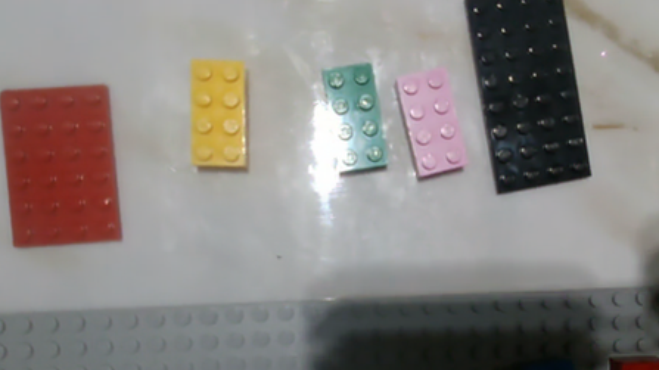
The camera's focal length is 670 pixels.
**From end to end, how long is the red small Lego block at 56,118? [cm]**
Around 5 centimeters long.

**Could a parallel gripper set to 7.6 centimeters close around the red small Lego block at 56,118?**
Yes

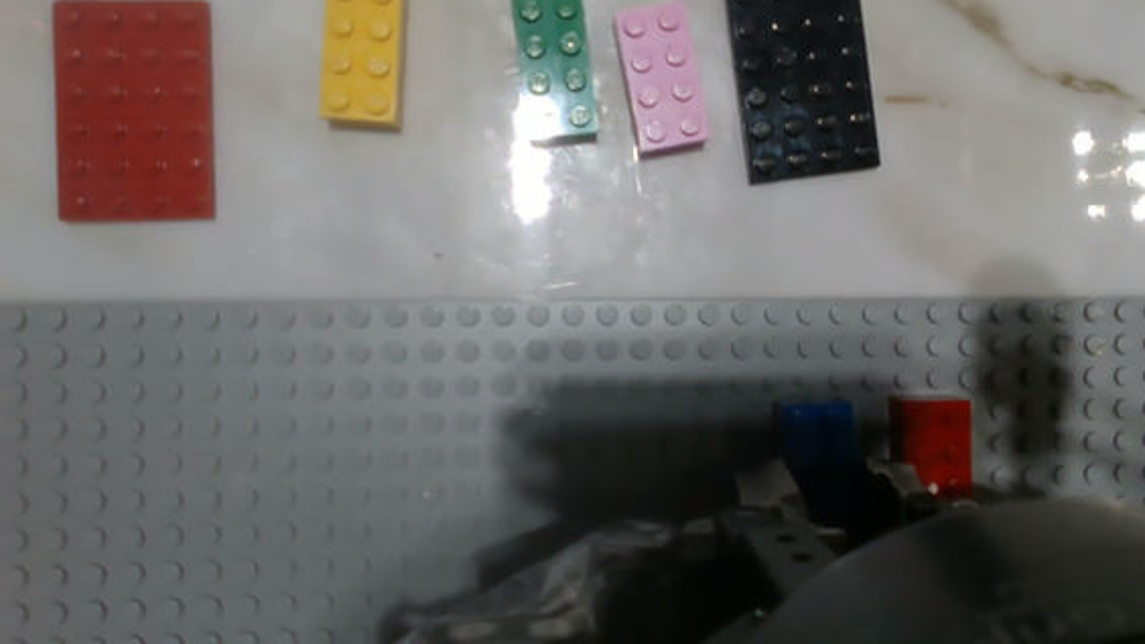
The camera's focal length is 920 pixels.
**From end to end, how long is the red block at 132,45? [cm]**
Around 5 centimeters long.

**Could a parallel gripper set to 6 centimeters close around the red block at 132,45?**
Yes

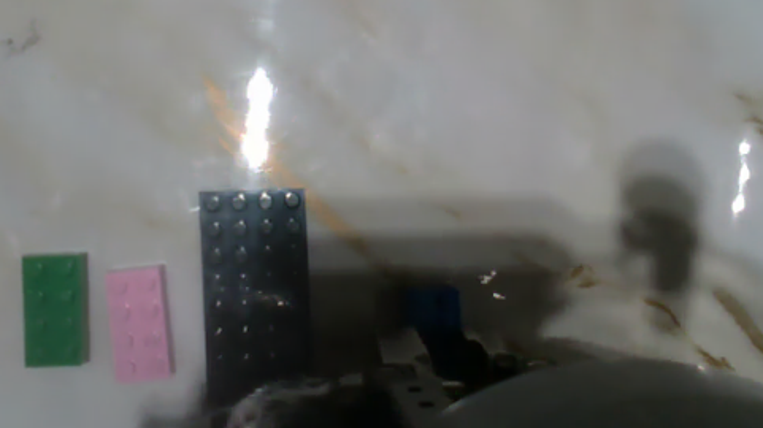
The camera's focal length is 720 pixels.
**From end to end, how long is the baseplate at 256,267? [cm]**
Around 6 centimeters long.

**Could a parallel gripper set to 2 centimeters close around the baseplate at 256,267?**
No

